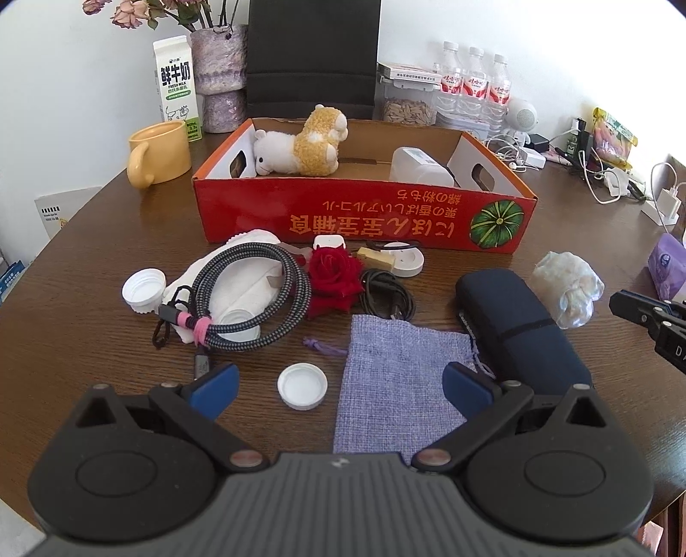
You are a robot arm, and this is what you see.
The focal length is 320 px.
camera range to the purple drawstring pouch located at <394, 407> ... 18cm
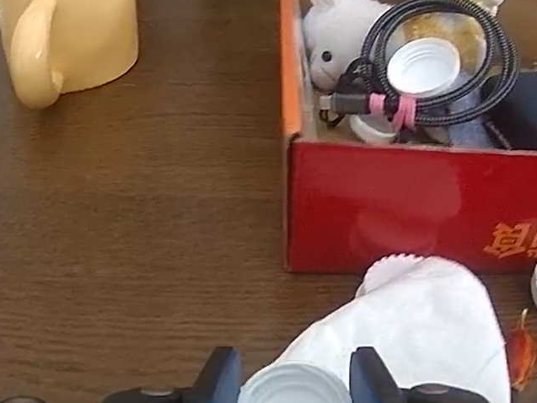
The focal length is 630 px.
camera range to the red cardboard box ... 25cm
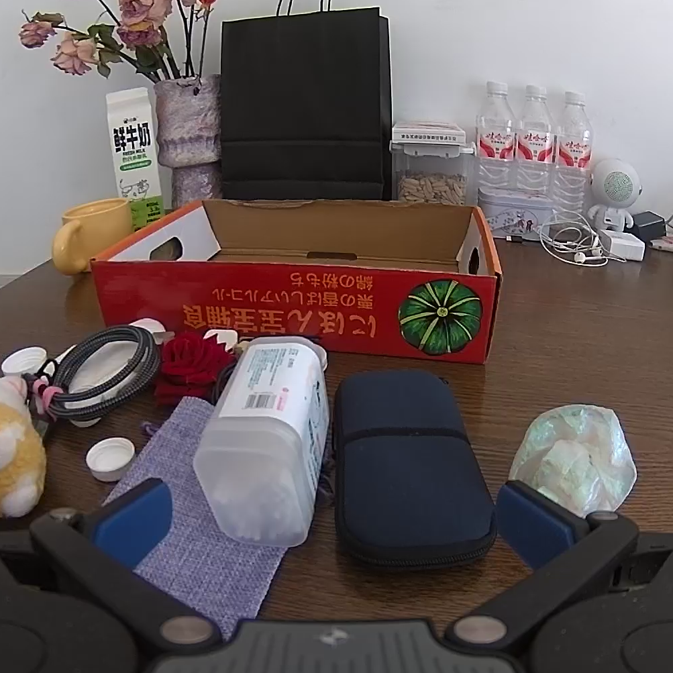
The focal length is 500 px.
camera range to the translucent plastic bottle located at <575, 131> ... 64cm
